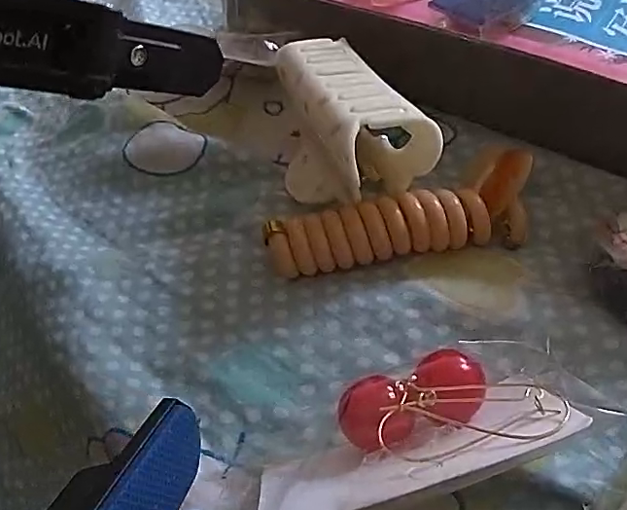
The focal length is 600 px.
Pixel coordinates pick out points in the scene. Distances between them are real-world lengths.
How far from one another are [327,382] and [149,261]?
0.077 meters

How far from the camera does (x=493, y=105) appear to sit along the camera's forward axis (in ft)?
0.643

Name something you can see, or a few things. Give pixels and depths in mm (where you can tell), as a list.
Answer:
- orange coil tie (385, 227)
- card (412, 481): 107 mm
- shallow dark box (570, 127): 180 mm

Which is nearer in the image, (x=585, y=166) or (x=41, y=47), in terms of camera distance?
(x=41, y=47)

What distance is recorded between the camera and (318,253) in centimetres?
16.8

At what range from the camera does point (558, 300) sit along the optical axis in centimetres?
15.5

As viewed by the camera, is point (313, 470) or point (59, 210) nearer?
point (313, 470)

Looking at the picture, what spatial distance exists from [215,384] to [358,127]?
3.10 inches

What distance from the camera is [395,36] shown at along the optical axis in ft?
0.664

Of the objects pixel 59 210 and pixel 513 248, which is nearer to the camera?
pixel 513 248

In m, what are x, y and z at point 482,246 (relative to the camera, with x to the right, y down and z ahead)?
(0.050, -0.002, 0.172)

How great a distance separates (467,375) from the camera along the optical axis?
128mm

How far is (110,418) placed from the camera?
0.155 m

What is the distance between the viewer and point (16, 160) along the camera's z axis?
24.9cm

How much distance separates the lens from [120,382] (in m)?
0.162

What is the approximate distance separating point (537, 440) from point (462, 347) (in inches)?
1.77

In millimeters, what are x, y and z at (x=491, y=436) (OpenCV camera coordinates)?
(35, 37, 114)

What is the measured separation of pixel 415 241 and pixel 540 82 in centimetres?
6.7
